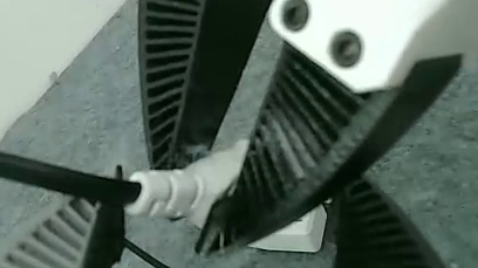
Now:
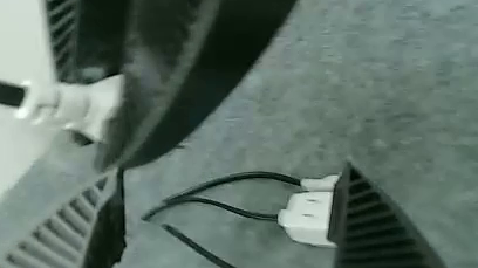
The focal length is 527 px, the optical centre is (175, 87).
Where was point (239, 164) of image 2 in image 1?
hidden
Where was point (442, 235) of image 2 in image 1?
hidden
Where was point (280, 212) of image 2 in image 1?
hidden
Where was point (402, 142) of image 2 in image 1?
hidden
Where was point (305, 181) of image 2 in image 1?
hidden
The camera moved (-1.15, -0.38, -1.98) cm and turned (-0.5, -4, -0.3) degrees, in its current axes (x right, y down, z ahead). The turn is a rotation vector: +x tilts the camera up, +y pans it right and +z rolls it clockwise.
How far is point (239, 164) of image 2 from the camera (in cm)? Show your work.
Same point in image 1: hidden, so can't triangulate
Depth by eye ≈ 42.2 cm
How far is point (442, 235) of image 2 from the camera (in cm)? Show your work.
Same point in image 1: hidden, so can't triangulate
Depth by eye ≈ 29.7 cm
